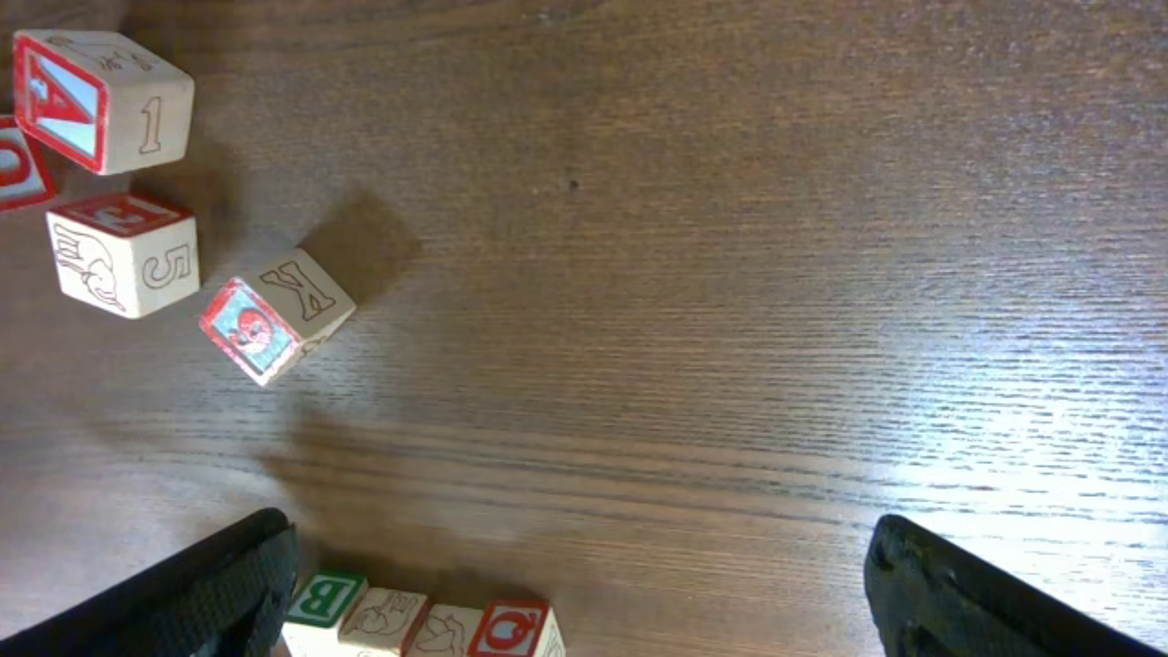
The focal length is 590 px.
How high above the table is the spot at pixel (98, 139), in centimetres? 3.1cm
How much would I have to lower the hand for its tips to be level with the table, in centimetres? 10.3cm
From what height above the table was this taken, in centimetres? 17.1cm
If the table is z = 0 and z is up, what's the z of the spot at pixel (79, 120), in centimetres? 3.1cm
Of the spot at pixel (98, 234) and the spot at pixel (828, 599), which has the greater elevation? the spot at pixel (98, 234)
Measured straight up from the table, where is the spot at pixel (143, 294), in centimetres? 2.7cm
